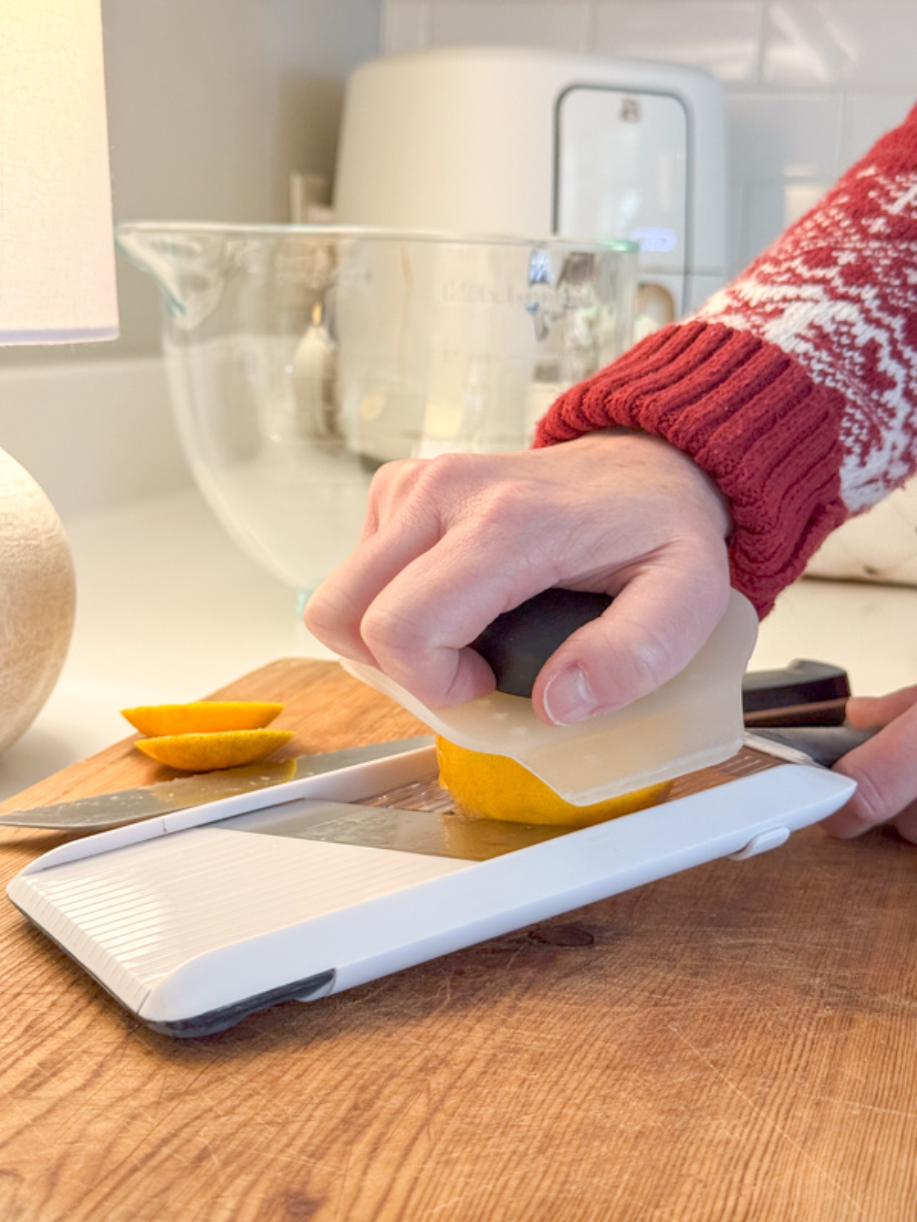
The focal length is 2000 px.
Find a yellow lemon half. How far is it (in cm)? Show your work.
Location: (524, 790)
Opposite edges: (442, 775), (653, 805)
Size in pixels = √((653 − 442)² + (805 − 775)²) = 213 px
Real size ≈ 6.3 cm
Depth = focal length × real size ÷ size in pixels = 2000 × 6.3 ÷ 213 = 59.2 cm
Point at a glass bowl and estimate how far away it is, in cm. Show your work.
Location: (361, 361)
Opposite edges: (173, 402), (631, 301)
Size in pixels = √((631 − 173)² + (402 − 301)²) = 469 px
Real size ≈ 21.1 cm
Depth = focal length × real size ÷ size in pixels = 2000 × 21.1 ÷ 469 = 90.0 cm
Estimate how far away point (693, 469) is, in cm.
61.5
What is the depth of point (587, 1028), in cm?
52.9
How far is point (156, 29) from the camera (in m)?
1.19
